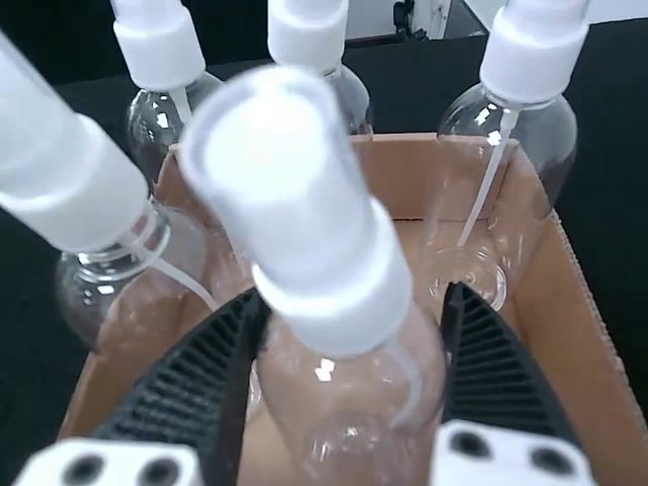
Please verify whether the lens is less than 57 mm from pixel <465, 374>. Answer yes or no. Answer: No
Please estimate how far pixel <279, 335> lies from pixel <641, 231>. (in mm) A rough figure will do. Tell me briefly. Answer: Around 210 mm.
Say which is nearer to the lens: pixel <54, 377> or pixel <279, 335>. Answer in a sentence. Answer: It's pixel <279, 335>.
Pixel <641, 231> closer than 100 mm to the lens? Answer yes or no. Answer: No
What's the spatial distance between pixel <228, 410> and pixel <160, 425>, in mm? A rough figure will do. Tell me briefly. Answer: 13 mm
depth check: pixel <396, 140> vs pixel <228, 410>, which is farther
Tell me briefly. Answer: Farther: pixel <396, 140>
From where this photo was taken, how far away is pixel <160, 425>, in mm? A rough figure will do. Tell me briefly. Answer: Close to 81 mm.
